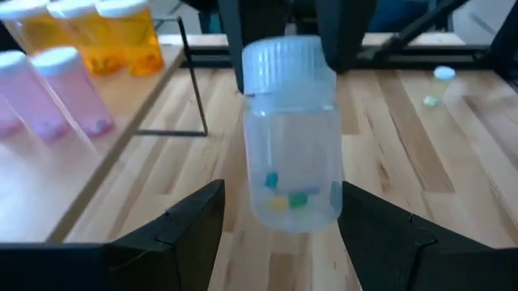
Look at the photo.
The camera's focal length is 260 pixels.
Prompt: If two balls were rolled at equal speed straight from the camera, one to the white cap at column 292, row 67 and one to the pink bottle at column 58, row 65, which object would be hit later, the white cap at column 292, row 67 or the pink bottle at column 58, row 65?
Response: the pink bottle

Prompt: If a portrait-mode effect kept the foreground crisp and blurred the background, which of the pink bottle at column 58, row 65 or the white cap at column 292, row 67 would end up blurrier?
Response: the pink bottle

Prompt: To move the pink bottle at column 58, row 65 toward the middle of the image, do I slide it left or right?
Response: right

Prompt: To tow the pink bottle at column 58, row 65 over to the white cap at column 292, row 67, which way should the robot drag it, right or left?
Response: right

